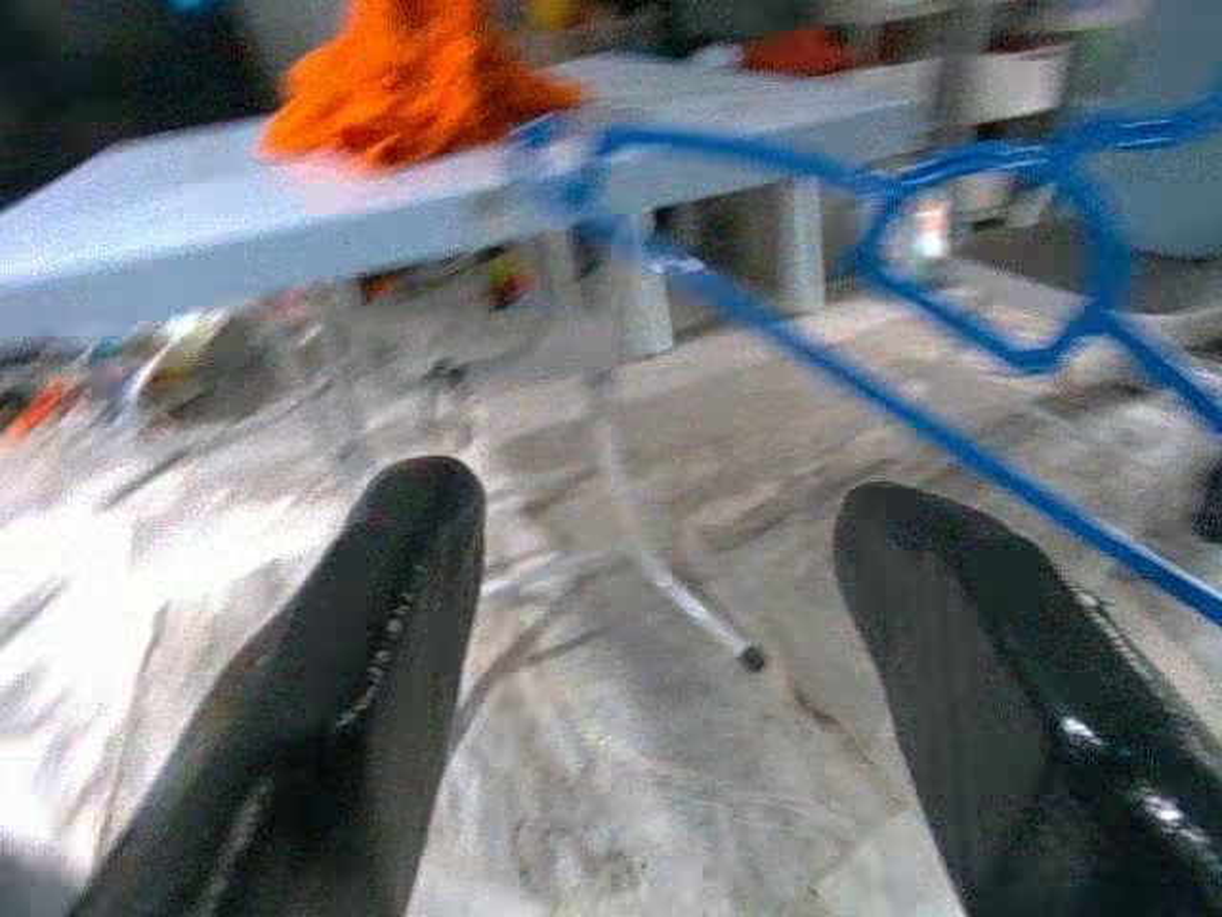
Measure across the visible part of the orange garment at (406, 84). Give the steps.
Actual span ≈ 27.8 cm
Endpoints: (287, 84), (568, 84)
Span in pixels = 568 − 287 = 281 px
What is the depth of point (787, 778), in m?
0.930
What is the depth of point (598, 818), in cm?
91.7
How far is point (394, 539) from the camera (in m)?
0.077
